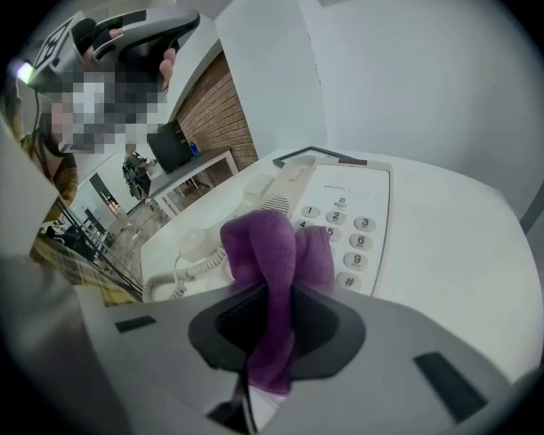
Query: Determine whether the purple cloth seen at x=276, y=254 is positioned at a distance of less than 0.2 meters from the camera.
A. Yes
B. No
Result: A
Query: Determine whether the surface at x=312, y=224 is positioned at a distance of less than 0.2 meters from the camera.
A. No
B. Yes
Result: B
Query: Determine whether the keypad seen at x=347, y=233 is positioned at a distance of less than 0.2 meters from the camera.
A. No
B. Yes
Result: B
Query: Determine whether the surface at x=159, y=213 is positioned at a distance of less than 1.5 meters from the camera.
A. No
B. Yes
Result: A
